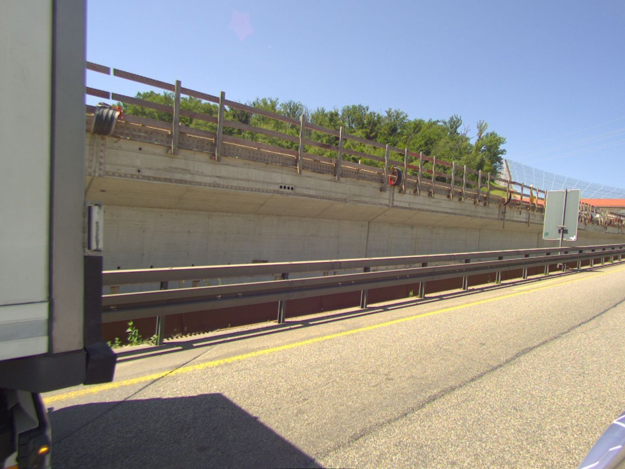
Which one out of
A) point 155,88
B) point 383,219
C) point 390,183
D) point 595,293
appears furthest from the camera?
point 383,219

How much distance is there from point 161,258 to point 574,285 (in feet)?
37.7

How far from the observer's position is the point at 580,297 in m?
8.96

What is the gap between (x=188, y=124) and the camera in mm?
1343

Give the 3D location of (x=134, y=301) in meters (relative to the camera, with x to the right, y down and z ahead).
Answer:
(-4.43, 1.59, 9.68)

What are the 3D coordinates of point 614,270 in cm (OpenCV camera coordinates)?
(1201, 137, 1540)

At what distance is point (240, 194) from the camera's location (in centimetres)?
1062

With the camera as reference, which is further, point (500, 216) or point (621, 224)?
point (621, 224)

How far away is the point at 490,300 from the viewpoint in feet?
27.7

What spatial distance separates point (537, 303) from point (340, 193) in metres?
6.67

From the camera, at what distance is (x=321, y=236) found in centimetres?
1384

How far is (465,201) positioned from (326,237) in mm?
8312

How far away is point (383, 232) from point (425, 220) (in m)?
2.62

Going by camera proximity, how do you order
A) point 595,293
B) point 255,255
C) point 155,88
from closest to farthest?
point 155,88 < point 595,293 < point 255,255

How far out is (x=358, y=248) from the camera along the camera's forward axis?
49.6 feet

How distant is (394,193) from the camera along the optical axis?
14869 mm

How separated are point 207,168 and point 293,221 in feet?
13.0

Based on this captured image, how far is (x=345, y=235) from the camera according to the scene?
1464 centimetres

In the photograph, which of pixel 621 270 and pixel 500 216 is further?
pixel 500 216

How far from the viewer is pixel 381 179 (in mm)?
14274

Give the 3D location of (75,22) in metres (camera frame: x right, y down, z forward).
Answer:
(-0.71, -0.61, 1.16)

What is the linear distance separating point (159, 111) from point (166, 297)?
9578 mm

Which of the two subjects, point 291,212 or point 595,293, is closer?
point 595,293
